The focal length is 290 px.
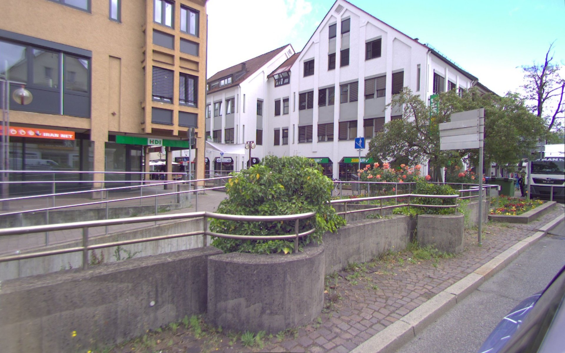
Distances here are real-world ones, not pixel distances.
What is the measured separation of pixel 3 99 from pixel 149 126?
5.05m

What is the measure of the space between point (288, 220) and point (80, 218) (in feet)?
24.3

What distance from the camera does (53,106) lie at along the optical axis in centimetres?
1195

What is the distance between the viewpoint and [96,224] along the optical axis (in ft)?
31.8

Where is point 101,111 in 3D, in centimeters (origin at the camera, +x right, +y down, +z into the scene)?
(-783, -264, 1292)

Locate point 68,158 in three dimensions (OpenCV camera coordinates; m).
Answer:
(-10.26, -0.67, 14.28)

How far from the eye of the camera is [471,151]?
55.0 ft

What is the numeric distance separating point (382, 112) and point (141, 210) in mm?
20019

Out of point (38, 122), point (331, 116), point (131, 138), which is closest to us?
point (38, 122)

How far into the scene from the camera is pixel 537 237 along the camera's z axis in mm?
6852

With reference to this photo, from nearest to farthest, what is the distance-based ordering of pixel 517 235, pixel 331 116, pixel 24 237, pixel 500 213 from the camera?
pixel 517 235 < pixel 24 237 < pixel 500 213 < pixel 331 116

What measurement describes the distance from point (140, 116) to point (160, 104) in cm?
112

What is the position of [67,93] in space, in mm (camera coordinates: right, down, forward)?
(-8829, -3220, 12236)

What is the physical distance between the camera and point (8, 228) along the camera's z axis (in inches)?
340

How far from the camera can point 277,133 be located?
33910mm

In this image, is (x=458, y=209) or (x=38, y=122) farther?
(x=38, y=122)

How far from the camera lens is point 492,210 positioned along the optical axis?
33.3 ft

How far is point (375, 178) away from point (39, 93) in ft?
47.3

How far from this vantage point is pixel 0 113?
10815mm

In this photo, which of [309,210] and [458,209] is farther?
[309,210]

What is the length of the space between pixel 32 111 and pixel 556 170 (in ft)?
86.2

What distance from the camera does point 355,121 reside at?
27074 mm

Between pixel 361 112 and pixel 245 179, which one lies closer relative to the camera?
pixel 245 179
